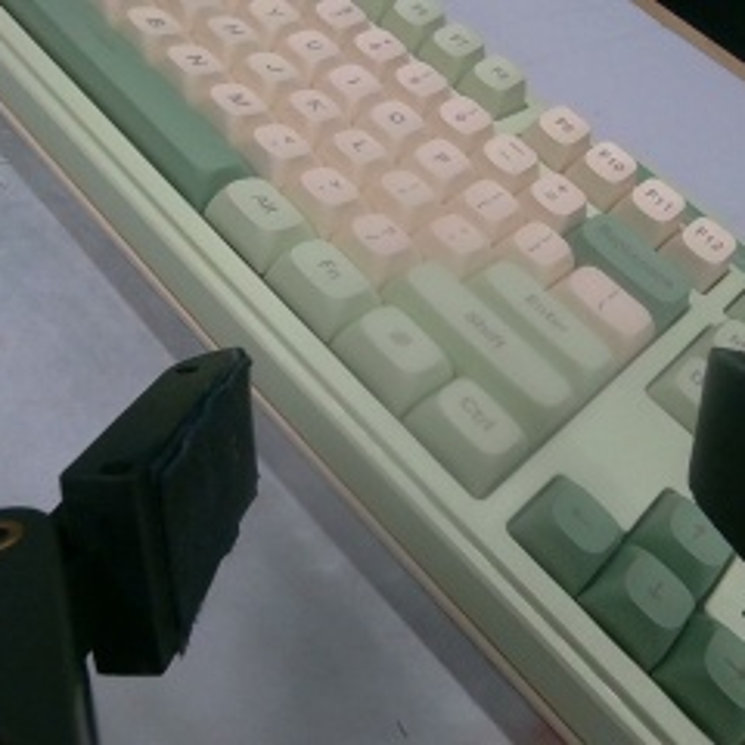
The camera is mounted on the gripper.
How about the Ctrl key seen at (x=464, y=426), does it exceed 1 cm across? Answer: yes
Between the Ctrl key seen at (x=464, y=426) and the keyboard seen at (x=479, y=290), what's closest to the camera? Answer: the Ctrl key
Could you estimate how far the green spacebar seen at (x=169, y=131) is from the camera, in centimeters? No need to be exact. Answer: 16 cm
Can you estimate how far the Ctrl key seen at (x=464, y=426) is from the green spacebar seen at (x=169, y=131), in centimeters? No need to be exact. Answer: 10 cm
